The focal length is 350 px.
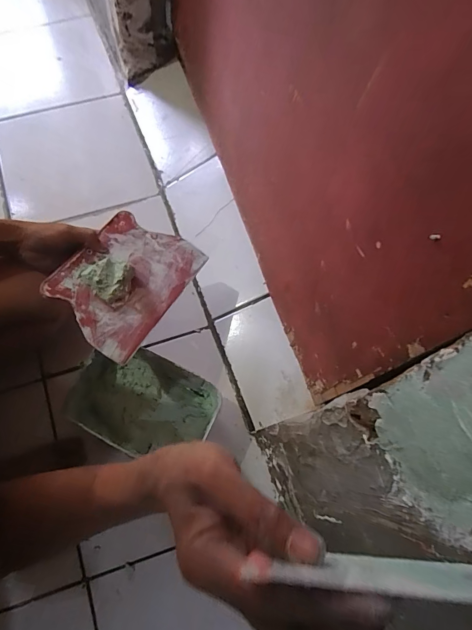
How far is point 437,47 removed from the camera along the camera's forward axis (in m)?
0.26

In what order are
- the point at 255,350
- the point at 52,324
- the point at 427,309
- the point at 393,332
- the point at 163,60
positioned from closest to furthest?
the point at 427,309, the point at 393,332, the point at 52,324, the point at 255,350, the point at 163,60

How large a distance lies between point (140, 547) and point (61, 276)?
38.6 centimetres

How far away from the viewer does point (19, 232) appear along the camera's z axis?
0.43 m

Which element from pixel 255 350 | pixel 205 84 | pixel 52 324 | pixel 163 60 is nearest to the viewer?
pixel 52 324

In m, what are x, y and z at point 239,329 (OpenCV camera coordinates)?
(-0.004, 0.029, 0.593)

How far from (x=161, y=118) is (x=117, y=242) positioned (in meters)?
0.43

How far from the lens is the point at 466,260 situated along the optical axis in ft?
0.81

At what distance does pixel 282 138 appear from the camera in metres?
0.44

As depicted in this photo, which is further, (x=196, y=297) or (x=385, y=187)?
(x=196, y=297)

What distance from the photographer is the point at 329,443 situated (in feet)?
1.12

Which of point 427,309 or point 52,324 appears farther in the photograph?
point 52,324

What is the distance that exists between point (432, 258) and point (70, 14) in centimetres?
114.1

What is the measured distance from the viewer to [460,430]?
0.18m

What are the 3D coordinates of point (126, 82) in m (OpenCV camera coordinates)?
(-0.259, -0.511, 0.813)

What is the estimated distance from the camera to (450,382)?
0.607ft

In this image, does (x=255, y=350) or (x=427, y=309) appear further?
(x=255, y=350)

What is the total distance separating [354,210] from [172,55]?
26.98 inches

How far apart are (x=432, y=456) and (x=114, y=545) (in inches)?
17.25

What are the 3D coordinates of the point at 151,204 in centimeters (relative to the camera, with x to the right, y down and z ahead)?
(-17.9, -21.3, 70.5)

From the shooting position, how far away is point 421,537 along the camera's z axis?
24.7 cm

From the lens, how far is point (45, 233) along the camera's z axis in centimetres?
43.6

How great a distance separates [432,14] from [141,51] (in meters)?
0.70
